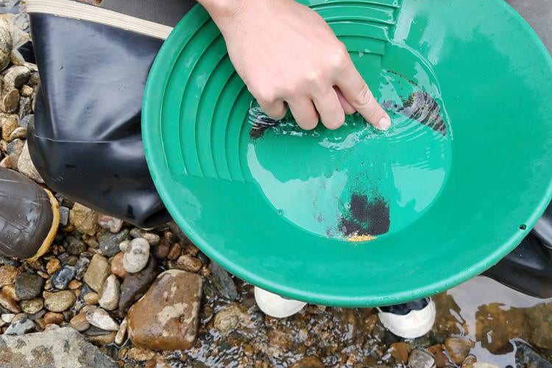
Please verify whether the lens is less than 610 millimeters from the large brown rock @ (167,312).
No.

how far is the white sneaker @ (409,318) from the large brown rock @ (167,312) in real life
Answer in millimeters.
Close to 361 millimeters.

camera to the surface at (378,188) distance pls
Answer in millimeters.
It's 793 millimeters away.

Which one is closer up, the surface at (26,283) or the surface at (525,80)?
Going with the surface at (525,80).

closer one? the white sneaker @ (409,318) / the surface at (377,233)
Closer: the surface at (377,233)

